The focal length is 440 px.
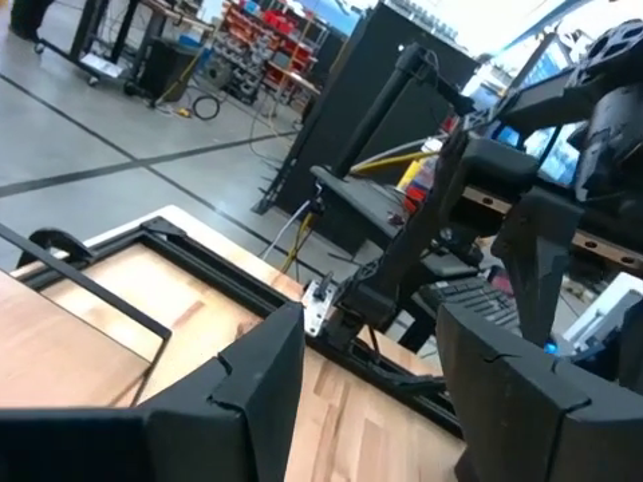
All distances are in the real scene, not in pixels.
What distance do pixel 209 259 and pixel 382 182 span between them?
850 millimetres

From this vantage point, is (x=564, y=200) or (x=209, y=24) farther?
(x=209, y=24)

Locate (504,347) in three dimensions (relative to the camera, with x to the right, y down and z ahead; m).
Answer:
(0.034, 0.020, 0.078)

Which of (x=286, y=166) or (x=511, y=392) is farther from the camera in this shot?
(x=286, y=166)

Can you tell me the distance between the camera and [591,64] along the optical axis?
310 millimetres

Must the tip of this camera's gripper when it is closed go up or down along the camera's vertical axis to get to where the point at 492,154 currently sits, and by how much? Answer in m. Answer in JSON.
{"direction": "up", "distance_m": 0.067}

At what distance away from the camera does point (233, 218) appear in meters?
3.050

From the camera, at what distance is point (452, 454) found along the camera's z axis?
0.665 meters

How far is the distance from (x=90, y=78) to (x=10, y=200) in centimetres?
236.9

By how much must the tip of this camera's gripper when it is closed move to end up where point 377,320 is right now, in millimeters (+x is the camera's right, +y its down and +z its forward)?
(73, 102, 555)

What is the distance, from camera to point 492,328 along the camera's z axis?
0.088 metres

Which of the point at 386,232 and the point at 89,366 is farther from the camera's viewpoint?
the point at 386,232

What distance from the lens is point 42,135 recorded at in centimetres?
267.5

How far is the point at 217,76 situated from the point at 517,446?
5.170m

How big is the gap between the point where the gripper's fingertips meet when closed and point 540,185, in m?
0.169

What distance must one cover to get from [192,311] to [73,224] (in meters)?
1.769

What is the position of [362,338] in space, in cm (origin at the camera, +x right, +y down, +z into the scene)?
(7.4, 17.6, 78.3)

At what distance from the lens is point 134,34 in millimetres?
4073

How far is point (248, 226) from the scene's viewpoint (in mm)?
3062

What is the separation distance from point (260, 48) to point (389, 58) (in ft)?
7.132

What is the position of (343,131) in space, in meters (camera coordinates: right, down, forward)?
(0.160, -0.779, 3.104)

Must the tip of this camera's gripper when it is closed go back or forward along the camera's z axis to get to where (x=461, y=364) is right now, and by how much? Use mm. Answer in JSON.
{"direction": "back", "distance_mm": 20}

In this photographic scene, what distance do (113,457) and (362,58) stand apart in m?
3.159

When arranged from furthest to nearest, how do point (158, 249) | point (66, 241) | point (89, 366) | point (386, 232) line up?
point (386, 232), point (158, 249), point (66, 241), point (89, 366)

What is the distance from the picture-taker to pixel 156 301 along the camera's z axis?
0.618m

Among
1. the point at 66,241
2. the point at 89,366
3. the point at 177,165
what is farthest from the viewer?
the point at 177,165

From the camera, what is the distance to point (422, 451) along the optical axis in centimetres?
63.6
